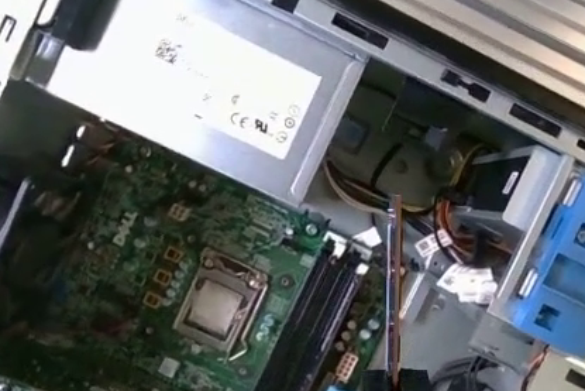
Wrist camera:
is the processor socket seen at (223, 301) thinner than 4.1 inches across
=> yes
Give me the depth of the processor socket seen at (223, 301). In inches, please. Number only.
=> 16.1
